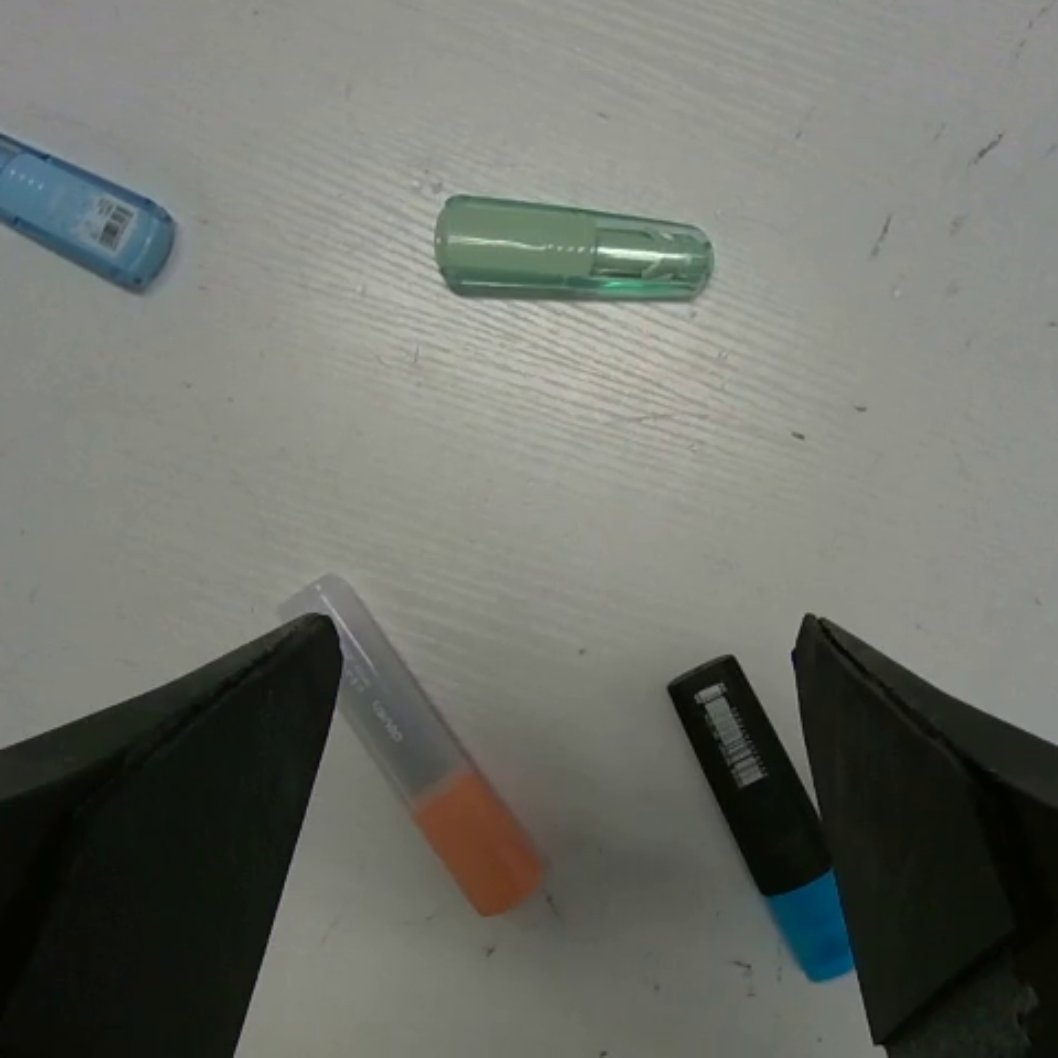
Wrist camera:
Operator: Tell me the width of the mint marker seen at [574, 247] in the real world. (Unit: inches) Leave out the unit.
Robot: 1.1
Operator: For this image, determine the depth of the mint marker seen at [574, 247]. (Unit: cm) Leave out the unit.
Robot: 26.4
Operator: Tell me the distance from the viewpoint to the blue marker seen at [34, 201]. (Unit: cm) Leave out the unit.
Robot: 26.1
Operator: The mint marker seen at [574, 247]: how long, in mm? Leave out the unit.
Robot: 85
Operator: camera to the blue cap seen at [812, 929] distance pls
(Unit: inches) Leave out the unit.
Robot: 10.5
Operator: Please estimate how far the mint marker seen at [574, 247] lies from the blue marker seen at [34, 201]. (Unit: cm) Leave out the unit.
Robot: 16.6
